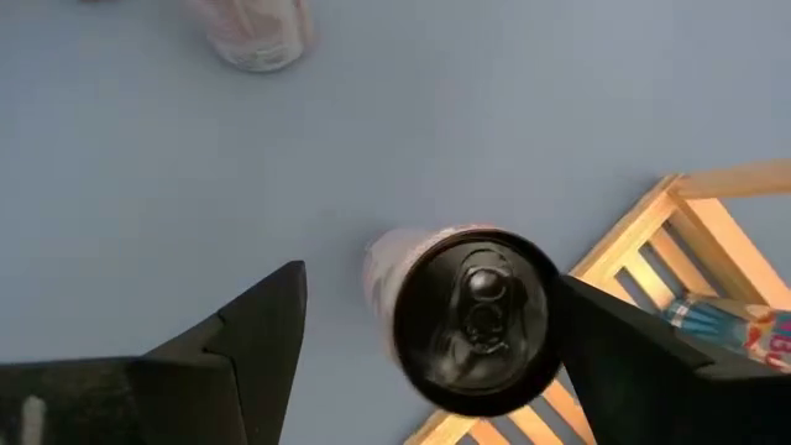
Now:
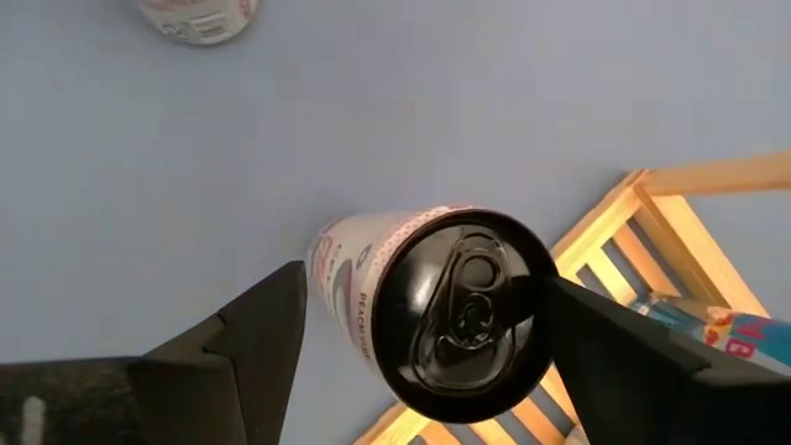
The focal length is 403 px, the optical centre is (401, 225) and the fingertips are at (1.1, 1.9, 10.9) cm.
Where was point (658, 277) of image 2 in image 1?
[694, 278]
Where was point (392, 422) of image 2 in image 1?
[440, 423]
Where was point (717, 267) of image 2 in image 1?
[754, 266]
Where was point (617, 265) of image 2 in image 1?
[654, 267]
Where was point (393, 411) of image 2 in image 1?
[439, 413]
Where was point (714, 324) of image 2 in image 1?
[757, 322]
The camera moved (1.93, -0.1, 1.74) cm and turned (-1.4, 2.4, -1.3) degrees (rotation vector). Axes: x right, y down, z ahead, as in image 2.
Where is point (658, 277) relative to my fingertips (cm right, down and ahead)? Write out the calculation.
Same point in image 1: (694, 278)
Lens distortion: small
With the camera's turn undone = (694, 278) rotated by (1.4, -2.4, 1.3) degrees = (667, 273)
Shift in x = 667 - 658 = 9 px, too small to triangulate
Depth ≈ 28.8 cm
Right of the camera = (x - centre x) × depth / focal length = (658 - 401) × 28.8 / 403 = 18.4 cm
Down from the camera = (y - centre y) × depth / focal length = (277 - 225) × 28.8 / 403 = 3.7 cm
Offset = (right, down, depth) - fingertips = (18.4, 3.7, 28.8) - (1.1, 1.9, 10.9) = (17.3, 1.8, 17.9) cm
Between the fingers? no
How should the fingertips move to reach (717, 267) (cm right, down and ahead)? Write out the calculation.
Same point in image 1: (754, 266)
Lens distortion: small
With the camera's turn undone = (754, 266) rotated by (1.4, -2.4, 1.3) degrees = (724, 262)
Shift in x = 724 - 717 = 7 px, too small to triangulate
Depth ≈ 26.5 cm
Right of the camera ≈ 21.1 cm
Down from the camera ≈ 2.8 cm
Offset = (right, down, depth) - fingertips = (21.1, 2.8, 26.5) - (1.1, 1.9, 10.9) = (20.0, 0.9, 15.6) cm
Between the fingers? no
